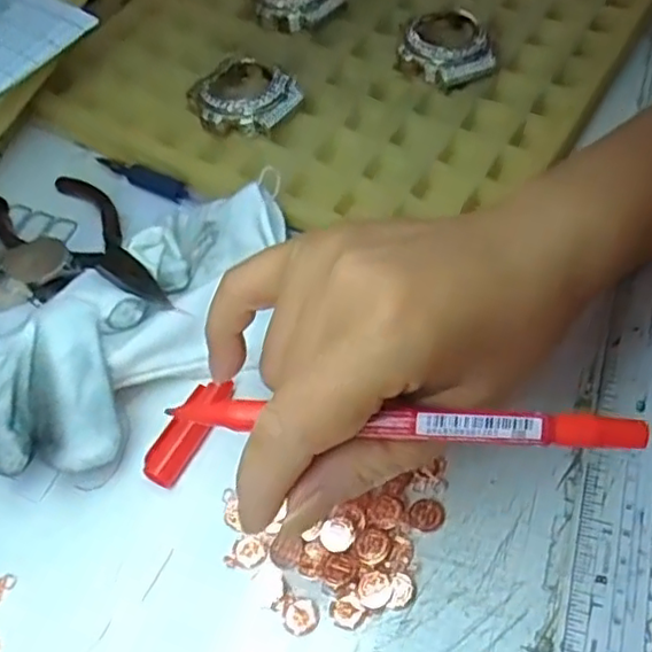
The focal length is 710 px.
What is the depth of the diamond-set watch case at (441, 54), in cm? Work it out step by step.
Endpoints: (397, 51), (495, 51)
True size ≈ 4.9 cm
Apparent size = 495 - 397 = 98 px
Depth = focal length × true size / apparent size = 710 × 4.9 / 98 = 35.5 cm
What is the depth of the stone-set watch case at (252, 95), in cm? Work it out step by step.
Endpoints: (187, 96), (303, 96)
True size ≈ 5.6 cm
Apparent size = 303 - 187 = 116 px
Depth = focal length × true size / apparent size = 710 × 5.6 / 116 = 34.3 cm
